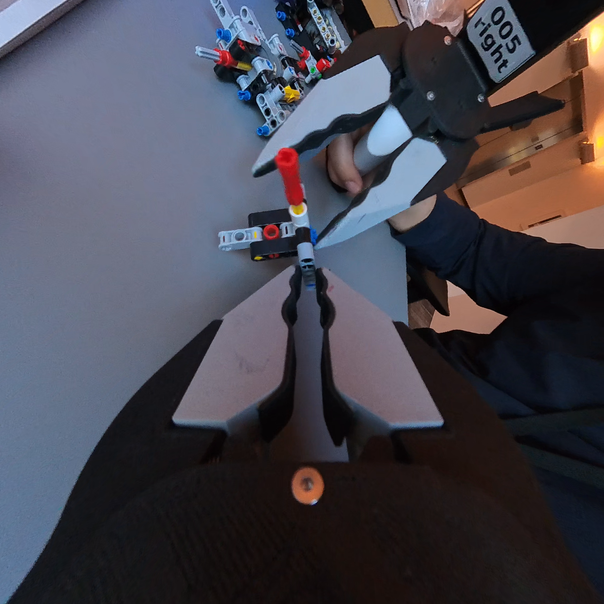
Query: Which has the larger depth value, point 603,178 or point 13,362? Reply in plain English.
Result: Point 603,178.
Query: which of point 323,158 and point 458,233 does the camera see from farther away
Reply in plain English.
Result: It's point 458,233.
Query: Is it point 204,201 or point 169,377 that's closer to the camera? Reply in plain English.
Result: The closer one is point 169,377.
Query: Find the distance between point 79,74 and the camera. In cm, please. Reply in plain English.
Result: Approximately 11.8 cm.
